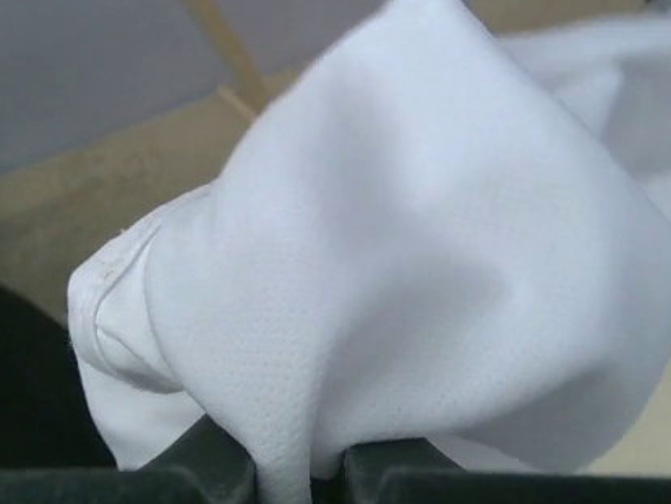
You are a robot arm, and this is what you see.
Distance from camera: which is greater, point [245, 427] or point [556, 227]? Point [556, 227]
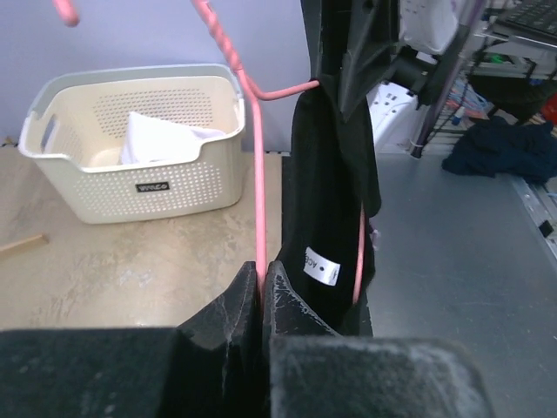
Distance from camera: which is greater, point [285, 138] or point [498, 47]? Point [285, 138]
